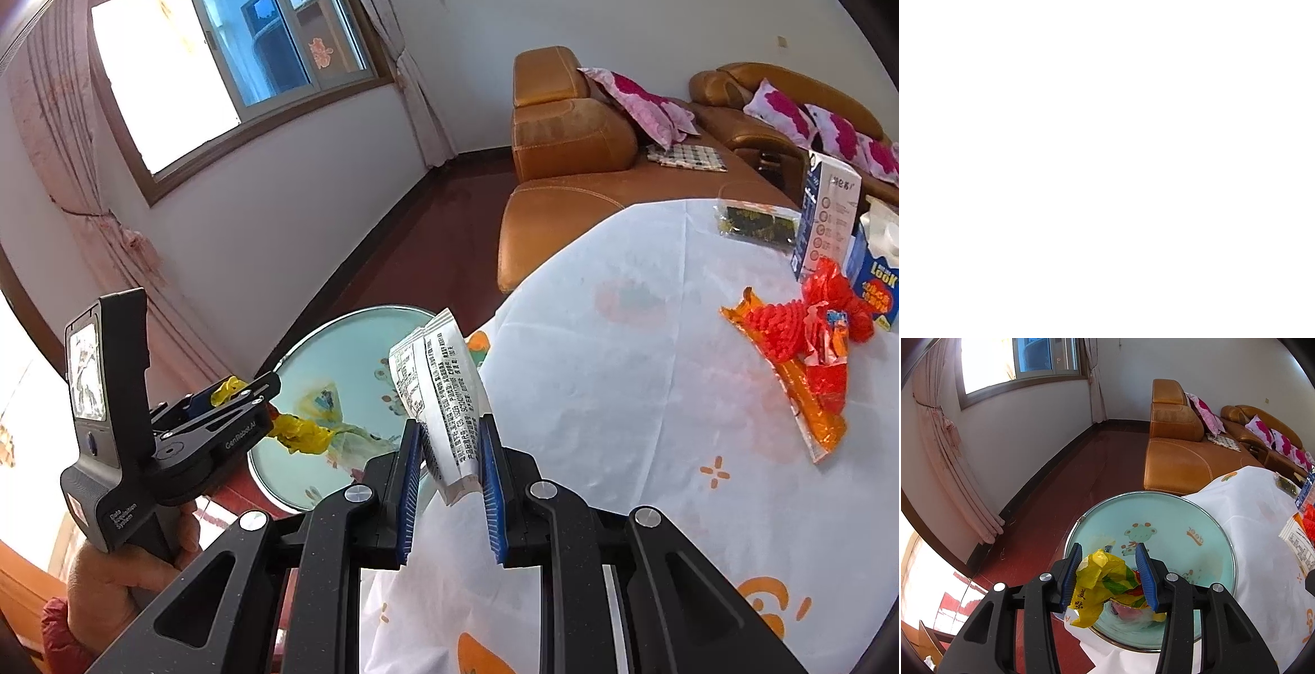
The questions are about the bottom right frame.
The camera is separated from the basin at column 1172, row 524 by 0.261 metres.
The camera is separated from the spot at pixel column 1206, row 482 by 0.690 metres.
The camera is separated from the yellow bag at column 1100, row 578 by 0.094 metres.
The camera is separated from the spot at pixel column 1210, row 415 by 1.011 metres.
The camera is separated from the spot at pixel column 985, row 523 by 0.687 metres.
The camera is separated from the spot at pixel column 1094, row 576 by 0.091 metres.
